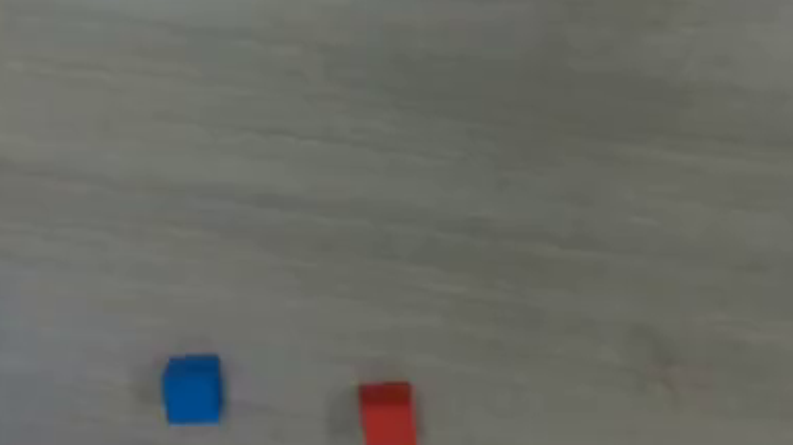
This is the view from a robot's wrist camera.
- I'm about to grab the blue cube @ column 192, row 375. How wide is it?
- Around 29 mm.
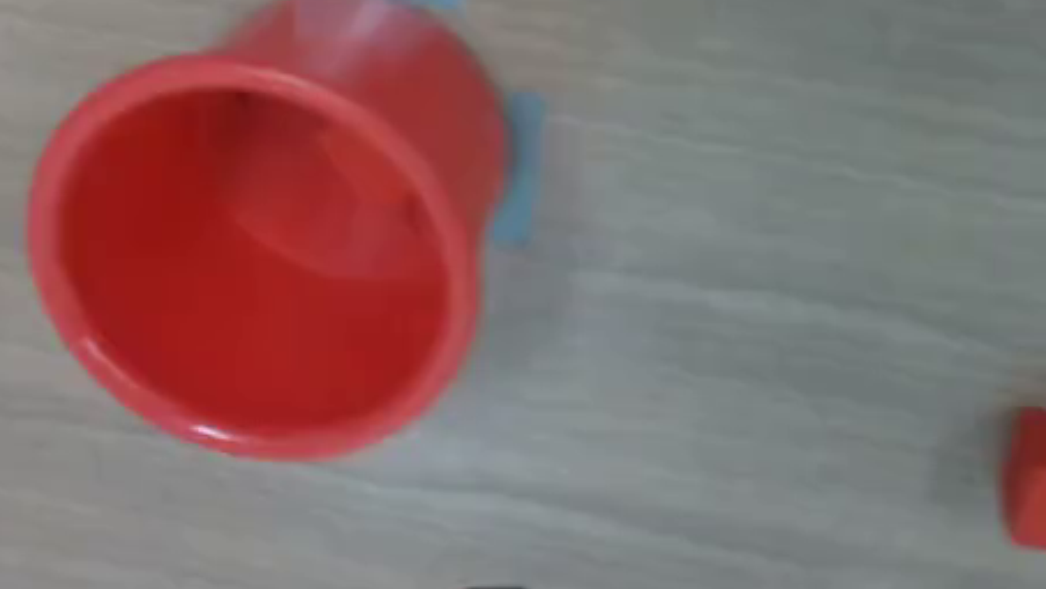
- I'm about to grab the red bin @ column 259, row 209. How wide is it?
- Around 107 mm.
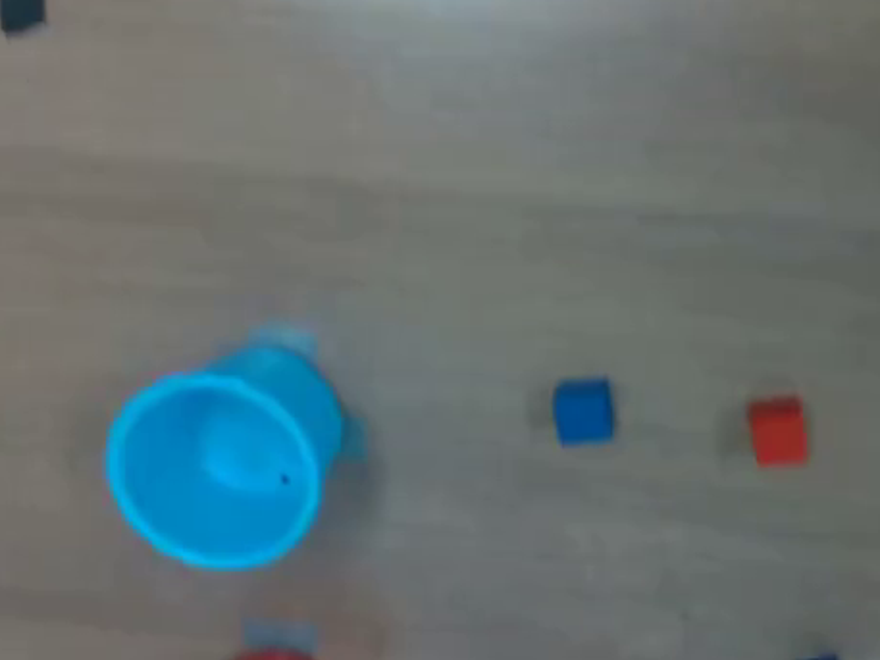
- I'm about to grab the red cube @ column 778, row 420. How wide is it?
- Around 26 mm.
